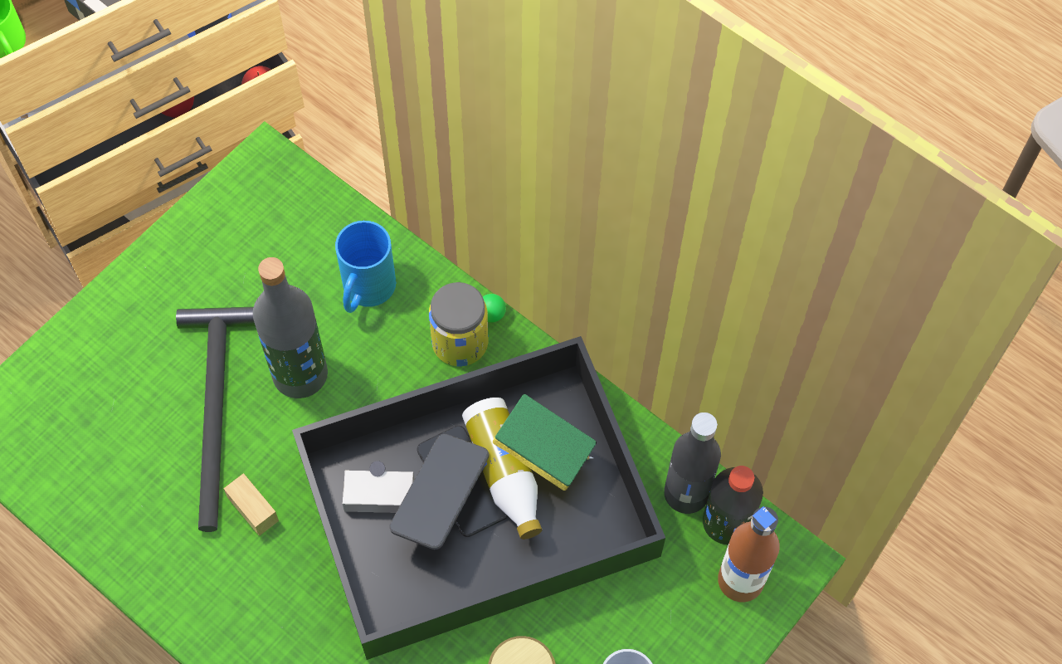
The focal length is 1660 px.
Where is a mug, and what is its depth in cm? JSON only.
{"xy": [362, 252], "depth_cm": 231.9}
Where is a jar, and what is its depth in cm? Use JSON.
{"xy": [459, 324], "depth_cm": 217.8}
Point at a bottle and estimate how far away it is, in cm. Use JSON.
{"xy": [731, 502], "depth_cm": 205.7}
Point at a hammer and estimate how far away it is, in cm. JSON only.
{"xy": [213, 398], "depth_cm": 222.2}
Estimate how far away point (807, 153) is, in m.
1.971
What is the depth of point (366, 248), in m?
2.310
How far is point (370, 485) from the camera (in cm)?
216.2
